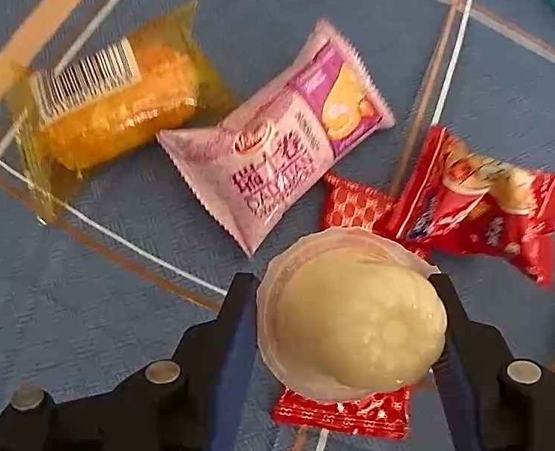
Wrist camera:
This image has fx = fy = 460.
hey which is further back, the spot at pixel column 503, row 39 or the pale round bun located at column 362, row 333 The spot at pixel column 503, row 39.
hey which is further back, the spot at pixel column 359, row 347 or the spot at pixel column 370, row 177 The spot at pixel column 370, row 177.
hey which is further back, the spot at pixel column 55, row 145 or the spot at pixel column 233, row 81 The spot at pixel column 233, row 81.
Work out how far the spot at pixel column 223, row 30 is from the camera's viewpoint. About 23.9 cm.
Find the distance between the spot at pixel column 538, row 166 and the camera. About 24.0 cm.
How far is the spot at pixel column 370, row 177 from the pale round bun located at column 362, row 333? About 14.8 cm.
